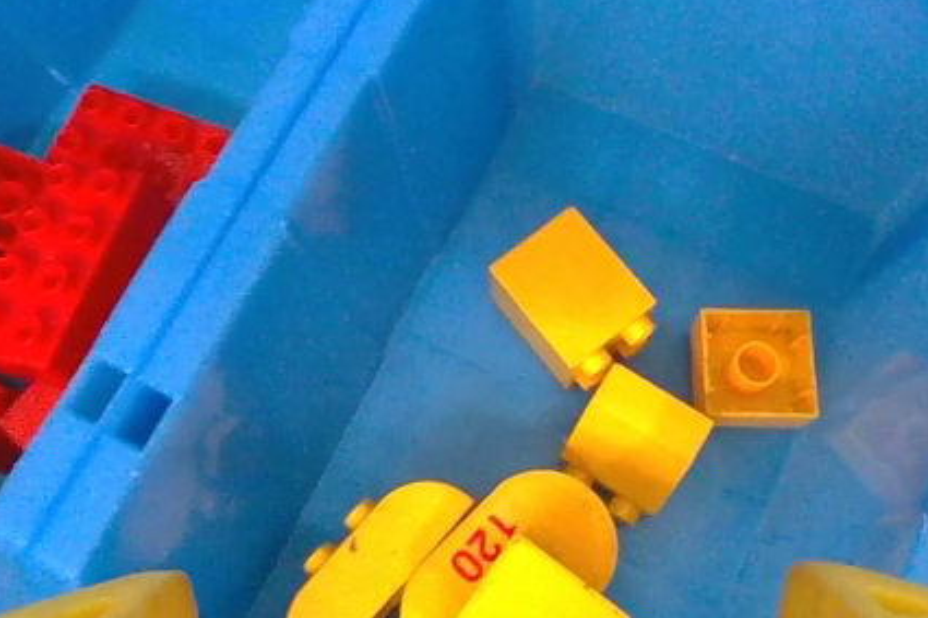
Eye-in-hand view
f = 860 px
Prompt: Is the yellow brick seen at (x=636, y=440) closer to the left or right edge of the photo?
Response: right

Prompt: Would the yellow brick seen at (x=636, y=440) survive a crop that discards the right half of the image?
Response: no

